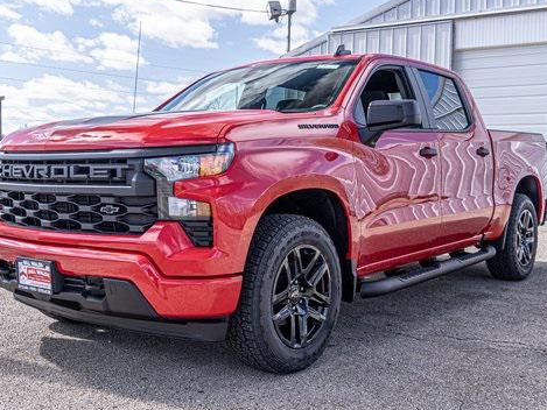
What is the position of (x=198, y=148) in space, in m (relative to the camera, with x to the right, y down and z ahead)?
(-0.35, -0.27, 2.90)

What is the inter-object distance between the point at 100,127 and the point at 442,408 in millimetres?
2135

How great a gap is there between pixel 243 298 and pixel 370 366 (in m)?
0.91

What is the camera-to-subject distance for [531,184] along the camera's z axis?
20.8 ft

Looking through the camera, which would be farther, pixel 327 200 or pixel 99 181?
pixel 327 200

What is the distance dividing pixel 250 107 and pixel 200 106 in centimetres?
54

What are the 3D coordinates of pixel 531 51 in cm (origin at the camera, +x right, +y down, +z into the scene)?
(455, -271, 1102)

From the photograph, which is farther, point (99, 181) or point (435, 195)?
point (435, 195)

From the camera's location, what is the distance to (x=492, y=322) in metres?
4.49

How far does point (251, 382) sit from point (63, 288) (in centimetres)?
106

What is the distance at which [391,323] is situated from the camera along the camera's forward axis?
14.5 feet

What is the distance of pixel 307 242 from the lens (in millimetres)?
3314

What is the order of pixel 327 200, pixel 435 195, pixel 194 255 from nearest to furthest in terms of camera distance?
pixel 194 255
pixel 327 200
pixel 435 195

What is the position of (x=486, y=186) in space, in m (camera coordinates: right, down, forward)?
(1.79, -0.15, 5.26)

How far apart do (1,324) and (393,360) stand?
2553mm

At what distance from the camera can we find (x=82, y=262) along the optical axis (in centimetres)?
299

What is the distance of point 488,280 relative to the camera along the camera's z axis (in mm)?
6130

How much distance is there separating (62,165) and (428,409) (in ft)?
7.02

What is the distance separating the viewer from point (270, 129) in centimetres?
317

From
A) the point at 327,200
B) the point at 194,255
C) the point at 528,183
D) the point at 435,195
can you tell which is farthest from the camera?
the point at 528,183

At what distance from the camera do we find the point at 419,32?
11870 millimetres

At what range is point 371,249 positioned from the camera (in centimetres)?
390

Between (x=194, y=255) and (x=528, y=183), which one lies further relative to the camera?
(x=528, y=183)
